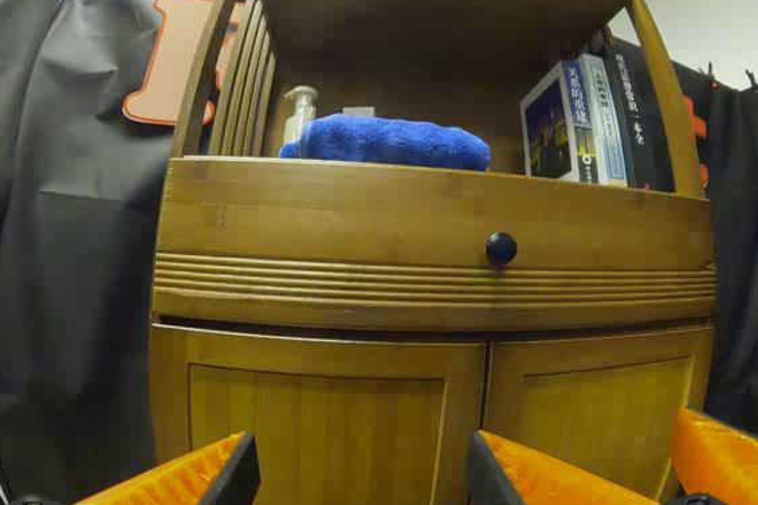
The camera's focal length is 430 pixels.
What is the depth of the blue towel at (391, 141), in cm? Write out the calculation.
Physical size ≈ 16.5 cm
Edge pixels: (306, 135), (488, 148)
Size in the image = √((488 - 306)² + (148 - 135)²) = 182 px
Depth = focal length × physical size / size in the image = 430 × 16.5 / 182 = 39.0 cm
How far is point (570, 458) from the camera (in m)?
0.315
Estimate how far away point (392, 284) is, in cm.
31.5
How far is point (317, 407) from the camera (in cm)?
30.0
